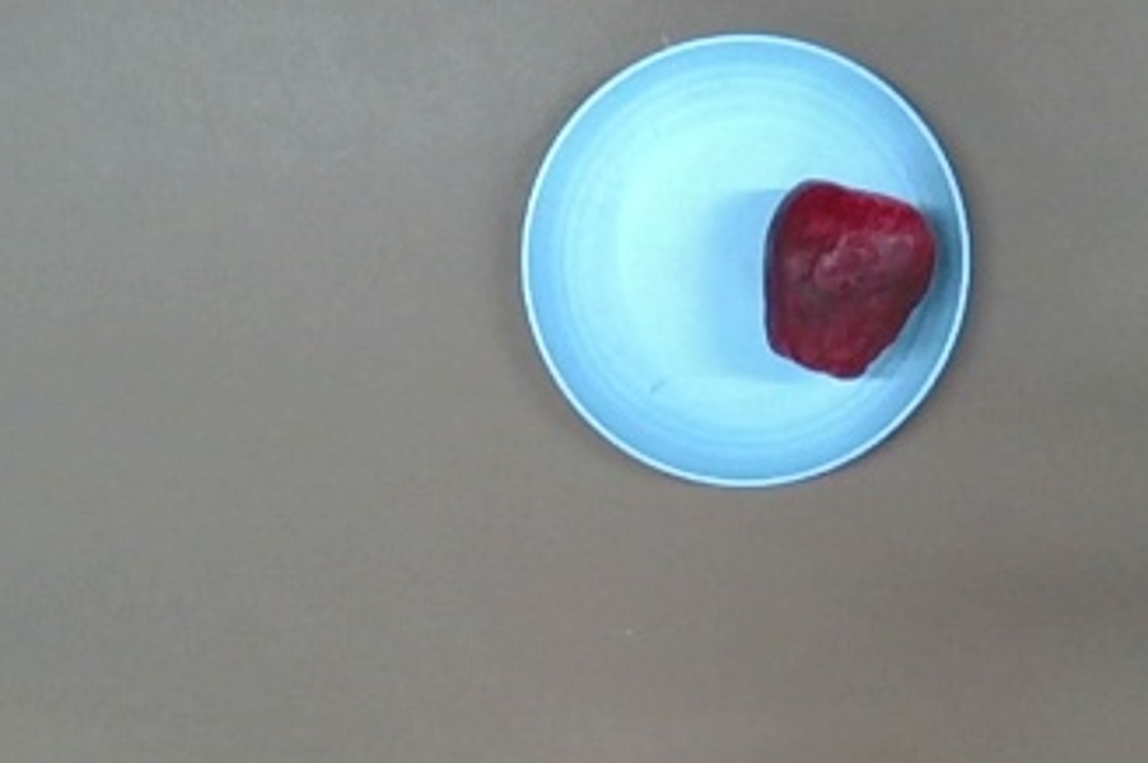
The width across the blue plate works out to 19.9cm.
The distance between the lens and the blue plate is 61.9cm.
